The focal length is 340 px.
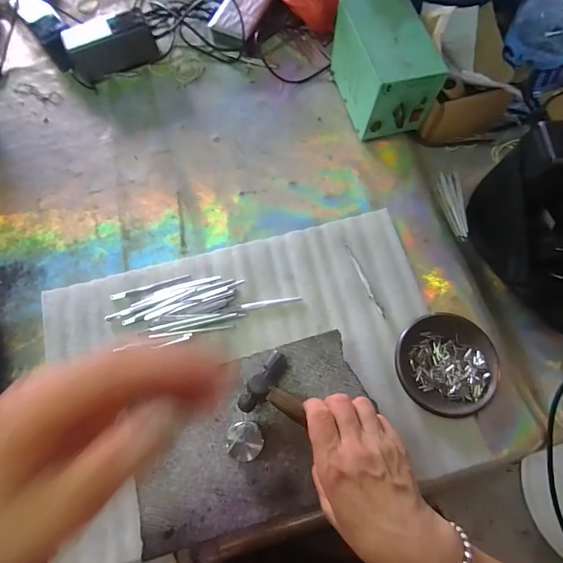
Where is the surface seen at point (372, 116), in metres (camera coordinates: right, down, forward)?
(0.123, -0.221, 0.467)

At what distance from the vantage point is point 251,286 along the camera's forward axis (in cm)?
43.8

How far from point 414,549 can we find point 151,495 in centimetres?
23.3

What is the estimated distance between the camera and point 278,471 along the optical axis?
316 mm

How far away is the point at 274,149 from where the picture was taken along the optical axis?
1.733 ft

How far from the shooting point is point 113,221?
19.36 inches

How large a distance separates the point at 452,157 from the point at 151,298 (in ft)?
1.557

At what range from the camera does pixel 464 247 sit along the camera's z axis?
1.485ft

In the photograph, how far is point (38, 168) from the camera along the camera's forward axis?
53.3cm

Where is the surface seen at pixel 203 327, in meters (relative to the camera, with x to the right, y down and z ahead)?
(-0.095, 0.057, 0.420)

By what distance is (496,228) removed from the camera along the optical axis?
418 mm

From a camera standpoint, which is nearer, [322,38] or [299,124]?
[299,124]

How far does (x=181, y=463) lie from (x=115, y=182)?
0.396 meters

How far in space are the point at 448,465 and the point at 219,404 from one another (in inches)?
10.09

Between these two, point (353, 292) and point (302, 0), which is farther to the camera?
point (302, 0)

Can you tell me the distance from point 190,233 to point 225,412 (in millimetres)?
251

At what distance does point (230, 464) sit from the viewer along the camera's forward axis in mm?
320

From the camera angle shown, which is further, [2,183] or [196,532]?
[2,183]

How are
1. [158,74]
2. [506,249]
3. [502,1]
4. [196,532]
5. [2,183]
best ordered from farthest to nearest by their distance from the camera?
[158,74] → [2,183] → [502,1] → [506,249] → [196,532]

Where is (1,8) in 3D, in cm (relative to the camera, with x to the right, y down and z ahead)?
(-49.8, -48.3, 65.4)

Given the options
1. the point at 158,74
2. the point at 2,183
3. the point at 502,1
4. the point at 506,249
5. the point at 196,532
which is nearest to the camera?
the point at 196,532

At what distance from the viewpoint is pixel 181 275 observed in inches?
17.86

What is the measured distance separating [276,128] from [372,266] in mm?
270
